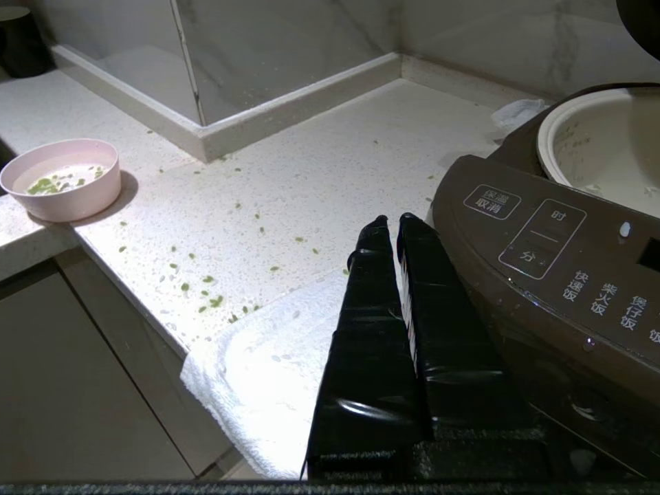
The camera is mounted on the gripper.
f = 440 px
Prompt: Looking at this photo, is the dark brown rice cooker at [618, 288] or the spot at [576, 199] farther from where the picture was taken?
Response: the spot at [576, 199]

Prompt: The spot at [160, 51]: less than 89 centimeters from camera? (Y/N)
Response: Y

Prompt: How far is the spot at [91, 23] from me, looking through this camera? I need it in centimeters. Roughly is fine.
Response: approx. 67 centimeters

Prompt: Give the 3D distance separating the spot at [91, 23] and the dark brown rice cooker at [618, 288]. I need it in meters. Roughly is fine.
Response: approx. 0.76 meters

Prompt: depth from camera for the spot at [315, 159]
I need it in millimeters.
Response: approx. 591 millimeters

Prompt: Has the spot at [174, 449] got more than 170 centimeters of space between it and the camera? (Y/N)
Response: N

